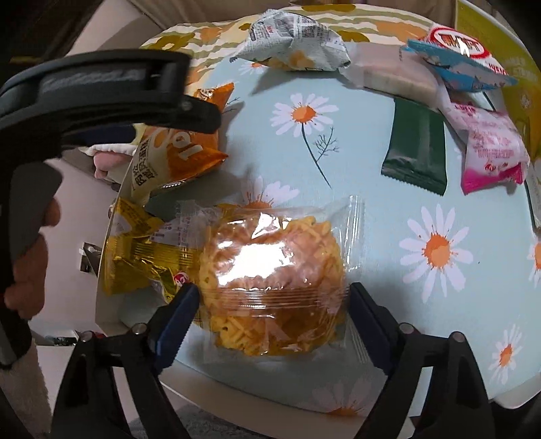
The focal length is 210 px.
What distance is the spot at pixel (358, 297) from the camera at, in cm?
9.2 cm
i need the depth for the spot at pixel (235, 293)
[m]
0.105 m
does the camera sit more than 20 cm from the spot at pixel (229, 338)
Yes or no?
no
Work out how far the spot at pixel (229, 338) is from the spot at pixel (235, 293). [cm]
2.7 cm
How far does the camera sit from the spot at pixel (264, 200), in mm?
147 mm
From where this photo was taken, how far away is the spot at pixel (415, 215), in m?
0.112 m
